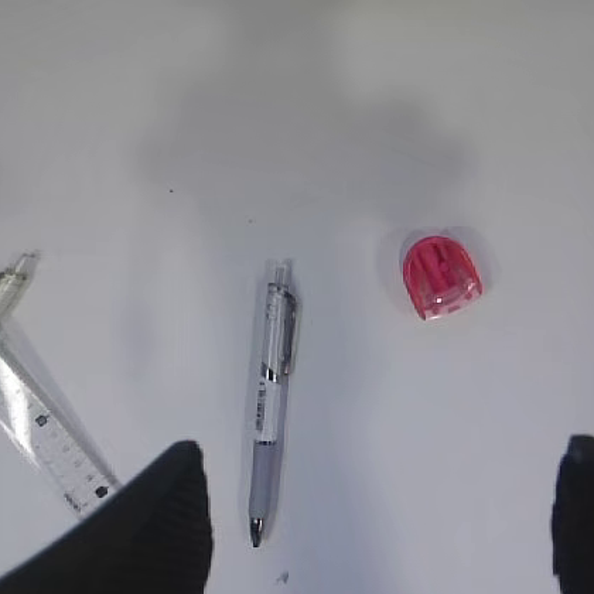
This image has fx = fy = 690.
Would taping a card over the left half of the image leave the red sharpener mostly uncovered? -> Yes.
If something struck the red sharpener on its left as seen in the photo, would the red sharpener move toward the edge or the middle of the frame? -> The edge.
